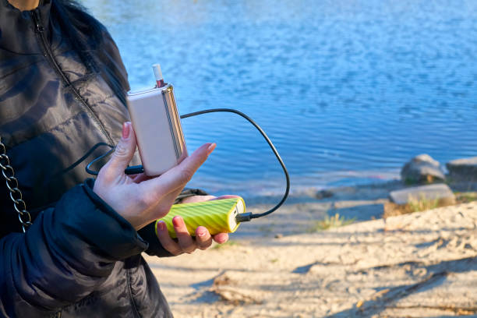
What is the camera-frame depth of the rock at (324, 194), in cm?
550.8
